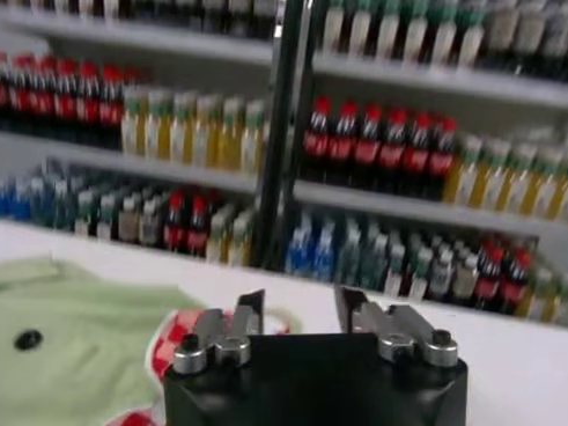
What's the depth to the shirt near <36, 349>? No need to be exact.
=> 273 mm
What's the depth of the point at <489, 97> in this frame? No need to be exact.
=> 1316 mm
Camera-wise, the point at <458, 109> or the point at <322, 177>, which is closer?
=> The point at <322, 177>
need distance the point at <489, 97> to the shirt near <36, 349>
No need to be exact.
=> 1460 mm
